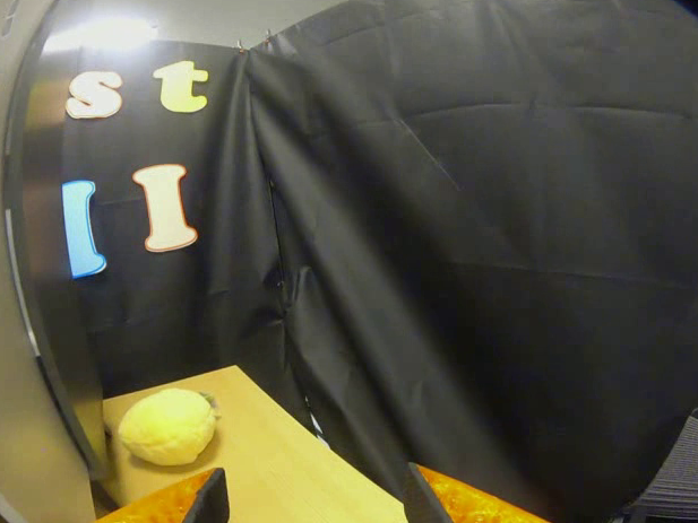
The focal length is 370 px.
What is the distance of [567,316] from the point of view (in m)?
0.579

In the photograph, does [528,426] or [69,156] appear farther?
[69,156]

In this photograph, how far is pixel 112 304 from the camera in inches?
32.59

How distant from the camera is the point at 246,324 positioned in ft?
3.631

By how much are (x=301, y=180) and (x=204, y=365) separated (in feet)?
2.414

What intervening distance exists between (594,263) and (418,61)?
64.0 centimetres

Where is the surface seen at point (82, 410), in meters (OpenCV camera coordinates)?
(-0.352, 0.207, 0.341)

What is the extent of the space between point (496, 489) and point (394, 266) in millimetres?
662

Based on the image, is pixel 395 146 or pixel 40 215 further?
pixel 395 146

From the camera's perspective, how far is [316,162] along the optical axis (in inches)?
39.38

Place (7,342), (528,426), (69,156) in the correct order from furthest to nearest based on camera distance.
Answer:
(69,156) > (528,426) > (7,342)

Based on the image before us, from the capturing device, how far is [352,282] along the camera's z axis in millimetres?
927

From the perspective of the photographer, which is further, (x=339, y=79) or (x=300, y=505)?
(x=339, y=79)

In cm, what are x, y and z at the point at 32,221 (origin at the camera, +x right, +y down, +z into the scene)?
(-35.2, -7.5, 29.4)

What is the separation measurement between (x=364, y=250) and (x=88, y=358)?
686mm

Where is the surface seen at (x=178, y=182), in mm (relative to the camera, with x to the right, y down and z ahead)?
(-521, -304, 1028)

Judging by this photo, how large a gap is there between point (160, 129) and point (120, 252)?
0.475 metres

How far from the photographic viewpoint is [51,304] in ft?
1.108

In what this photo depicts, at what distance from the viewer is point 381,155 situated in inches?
32.92

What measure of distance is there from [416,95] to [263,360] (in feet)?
3.260

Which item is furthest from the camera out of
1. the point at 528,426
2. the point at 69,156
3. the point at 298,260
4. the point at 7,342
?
the point at 298,260

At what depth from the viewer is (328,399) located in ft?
3.189

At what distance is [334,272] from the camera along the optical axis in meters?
0.957
